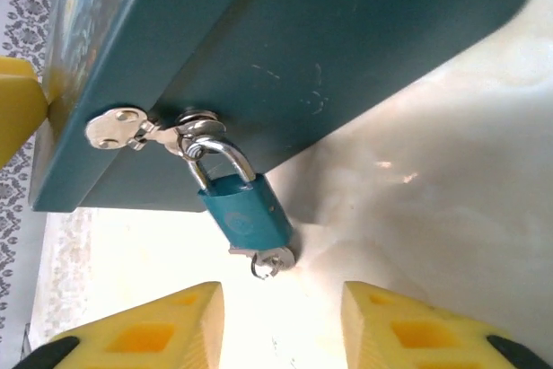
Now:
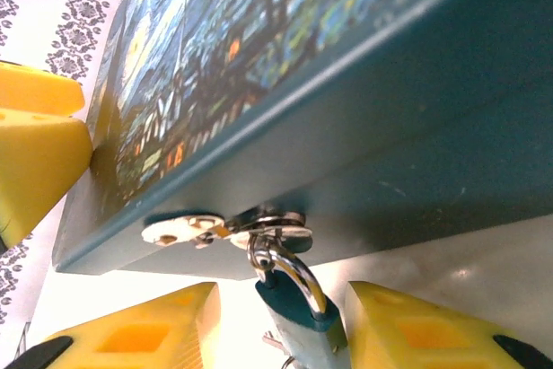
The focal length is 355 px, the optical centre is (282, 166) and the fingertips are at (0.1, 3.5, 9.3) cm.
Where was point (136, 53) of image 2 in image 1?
[69, 10]
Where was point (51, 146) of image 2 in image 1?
[8, 97]
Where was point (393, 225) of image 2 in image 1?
[292, 116]
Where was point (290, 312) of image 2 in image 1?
[228, 195]
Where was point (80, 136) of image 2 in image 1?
[33, 90]
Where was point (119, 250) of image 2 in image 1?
[79, 167]
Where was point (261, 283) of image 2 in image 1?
[203, 191]
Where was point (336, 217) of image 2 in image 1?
[243, 113]
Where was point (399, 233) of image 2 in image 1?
[301, 124]
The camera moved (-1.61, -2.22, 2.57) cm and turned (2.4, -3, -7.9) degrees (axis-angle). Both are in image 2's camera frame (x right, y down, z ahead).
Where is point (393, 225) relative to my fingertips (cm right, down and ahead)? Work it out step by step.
Same point in image 1: (292, 116)
Lens distortion: small
With the camera's turn undone = (292, 116) rotated by (-2.4, 3, 7.9) degrees = (316, 134)
Shift in y = 134 − 225 = -91 px
Pixels from centre = 134 − 166 = -32 px
Depth = (focal length × move down − pixels from centre × move ahead) ÷ shift = (355 × (-2.22) − (-32) × 2.57) ÷ (-91) = (-788.1 − (-82.24)) ÷ (-91) = -705.86 ÷ (-91) = 7.8 cm
Right of the camera = (x − centre x) × depth ÷ focal length = (393 − 282) × 7.8 ÷ 355 = 2.4 cm
Down from the camera = (y − centre y) × depth ÷ focal length = (225 − 166) × 7.8 ÷ 355 = 1.3 cm
Offset = (right, down, depth) − fingertips = (2.4, 1.3, 7.8) − (0.1, 3.5, 9.3) = (2.3, -2.2, -1.5) cm
Would closing now pinch that exact spot? no
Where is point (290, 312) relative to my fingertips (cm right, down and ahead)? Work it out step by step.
Same point in image 1: (228, 195)
Lens distortion: small
With the camera's turn undone = (228, 195) rotated by (-2.4, 3, 7.9) degrees = (242, 203)
Shift in y = 203 − 312 = -109 px
Pixels from centre = 203 − 166 = 37 px
Depth = (focal length × move down − pixels from centre × move ahead) ÷ shift = (355 × (-2.22) − 37 × 2.57) ÷ (-109) = (-788.1 − 95.09) ÷ (-109) = -883.19 ÷ (-109) = 8.1 cm
Right of the camera = (x − centre x) × depth ÷ focal length = (290 − 282) × 8.1 ÷ 355 = 0.2 cm
Down from the camera = (y − centre y) × depth ÷ focal length = (312 − 166) × 8.1 ÷ 355 = 3.3 cm
Offset = (right, down, depth) − fingertips = (0.2, 3.3, 8.1) − (0.1, 3.5, 9.3) = (0.1, -0.2, -1.2) cm
Would closing now pinch that exact spot? yes
